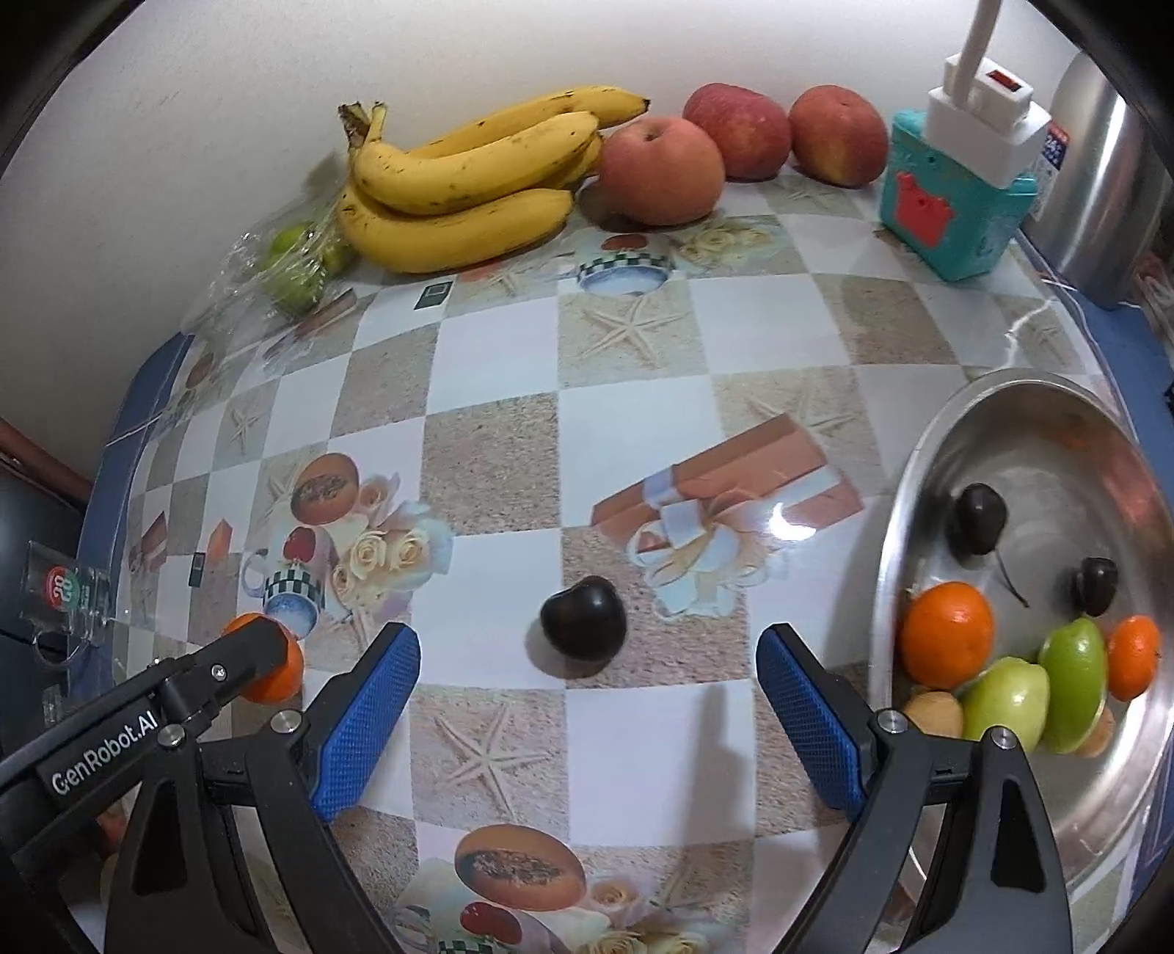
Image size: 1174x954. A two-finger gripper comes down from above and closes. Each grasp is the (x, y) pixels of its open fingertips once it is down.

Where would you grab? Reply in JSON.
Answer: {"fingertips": [[565, 688], [617, 554]]}

